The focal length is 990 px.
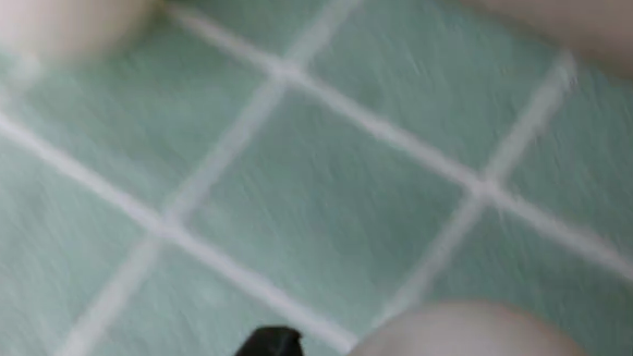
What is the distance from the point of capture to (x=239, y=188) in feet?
0.684

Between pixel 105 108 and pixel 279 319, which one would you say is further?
pixel 105 108

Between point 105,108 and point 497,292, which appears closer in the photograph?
point 497,292

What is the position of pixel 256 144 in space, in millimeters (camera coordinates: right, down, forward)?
(-13, -7, 211)

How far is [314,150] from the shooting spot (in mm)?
208

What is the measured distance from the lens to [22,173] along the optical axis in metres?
0.220

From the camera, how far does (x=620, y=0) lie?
10.6cm

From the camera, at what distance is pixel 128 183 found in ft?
0.703

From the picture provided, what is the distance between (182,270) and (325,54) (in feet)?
0.180

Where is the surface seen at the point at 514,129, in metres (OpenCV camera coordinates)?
(0.041, -0.010, 0.201)

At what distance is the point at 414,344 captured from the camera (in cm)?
11.5

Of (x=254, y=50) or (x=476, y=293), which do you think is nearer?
(x=476, y=293)

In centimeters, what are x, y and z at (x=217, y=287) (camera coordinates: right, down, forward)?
(-2.0, 2.2, 20.2)

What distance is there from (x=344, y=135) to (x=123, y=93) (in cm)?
5.1

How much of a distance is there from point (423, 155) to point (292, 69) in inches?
1.40

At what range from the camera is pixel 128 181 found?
0.704 ft

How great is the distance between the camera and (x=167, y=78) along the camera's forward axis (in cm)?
22.2

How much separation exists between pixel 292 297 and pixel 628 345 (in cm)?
6.5

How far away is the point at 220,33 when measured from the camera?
8.78 inches

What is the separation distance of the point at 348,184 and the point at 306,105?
0.82 inches

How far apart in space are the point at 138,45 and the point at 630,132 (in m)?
0.109
